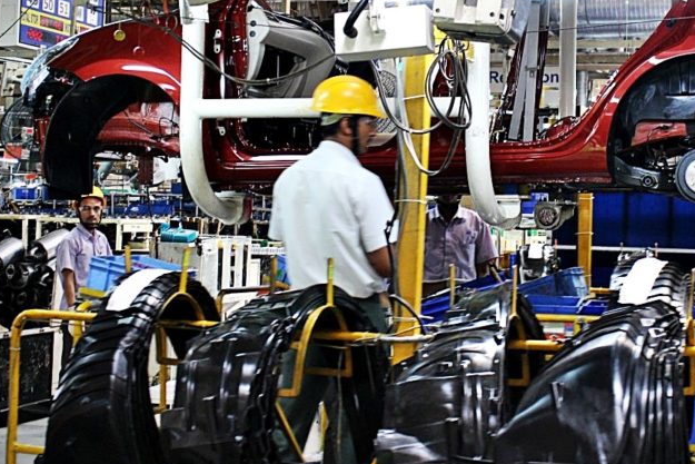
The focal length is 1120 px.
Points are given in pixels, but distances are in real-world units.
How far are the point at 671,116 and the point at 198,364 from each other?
3303 millimetres

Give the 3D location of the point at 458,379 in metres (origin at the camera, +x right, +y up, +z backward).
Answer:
(0.28, -0.37, -2.79)

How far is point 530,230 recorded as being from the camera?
15693 mm

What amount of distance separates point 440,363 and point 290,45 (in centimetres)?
413

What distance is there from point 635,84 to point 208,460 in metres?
3.36

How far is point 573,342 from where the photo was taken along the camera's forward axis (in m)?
2.88

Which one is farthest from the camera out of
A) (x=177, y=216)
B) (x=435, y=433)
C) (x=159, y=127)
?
(x=177, y=216)

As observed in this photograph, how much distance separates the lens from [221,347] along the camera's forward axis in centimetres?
314

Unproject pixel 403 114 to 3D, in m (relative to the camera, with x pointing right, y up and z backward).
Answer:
(0.27, 0.57, -5.36)

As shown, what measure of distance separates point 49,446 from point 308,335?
88 cm

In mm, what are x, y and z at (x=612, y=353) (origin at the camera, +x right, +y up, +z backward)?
(636, -292, -2672)

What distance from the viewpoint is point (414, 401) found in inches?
111

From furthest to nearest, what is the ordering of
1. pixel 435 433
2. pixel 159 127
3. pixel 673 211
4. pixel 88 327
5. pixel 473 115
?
pixel 673 211
pixel 159 127
pixel 473 115
pixel 88 327
pixel 435 433

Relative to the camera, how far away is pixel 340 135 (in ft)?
13.0

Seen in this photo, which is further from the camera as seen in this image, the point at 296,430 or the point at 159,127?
the point at 159,127

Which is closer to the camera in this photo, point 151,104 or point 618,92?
point 618,92

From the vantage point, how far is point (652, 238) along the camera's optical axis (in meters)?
10.0

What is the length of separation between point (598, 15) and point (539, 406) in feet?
23.6

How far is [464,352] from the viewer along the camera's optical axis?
2858mm

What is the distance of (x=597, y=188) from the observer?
21.3ft

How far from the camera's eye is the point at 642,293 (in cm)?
323

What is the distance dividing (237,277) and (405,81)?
630 cm

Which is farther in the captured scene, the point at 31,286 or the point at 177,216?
the point at 177,216
